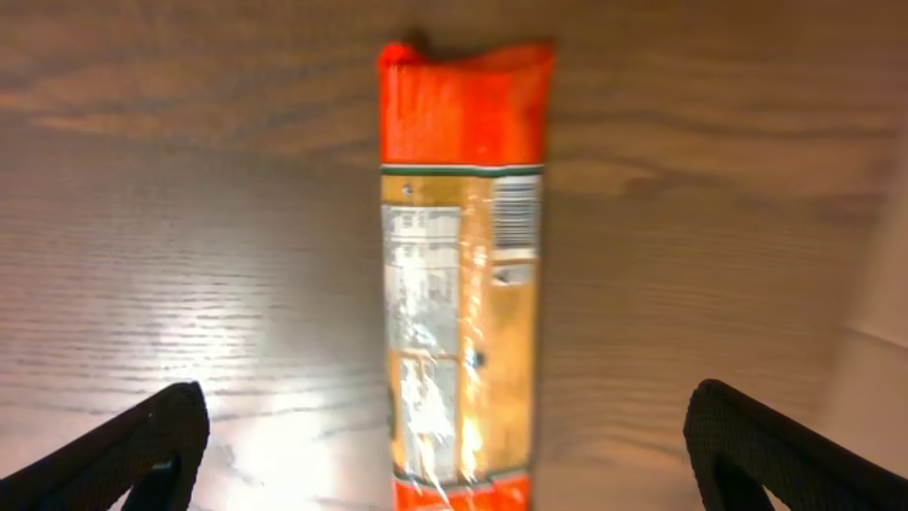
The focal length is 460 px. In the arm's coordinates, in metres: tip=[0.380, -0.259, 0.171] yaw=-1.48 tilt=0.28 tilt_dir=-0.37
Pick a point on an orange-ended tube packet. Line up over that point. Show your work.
Orange-ended tube packet: at (464, 107)
Where the gripper would land: (414, 270)
Offset right in the image ≈ 0.025 m
Offset up in the image ≈ 0.082 m
Image right, in the arm's axes = (cos(yaw), sin(yaw)) = (cos(-1.48), sin(-1.48)) = (0.091, -0.996)
Image up, in the arm's axes = (-sin(yaw), cos(yaw)) = (0.996, 0.091)
Move = offset right × image right + offset up × image up = 0.025 × (0.091, -0.996) + 0.082 × (0.996, 0.091) = (0.084, -0.017) m
Goal = tip + move = (0.380, -0.259) + (0.084, -0.017) = (0.464, -0.276) m
Length of the move = √(0.084² + (-0.017)²) = 0.086 m
Lined up before moving (within 0.02 m)? 0.086 ≥ 0.02, so no
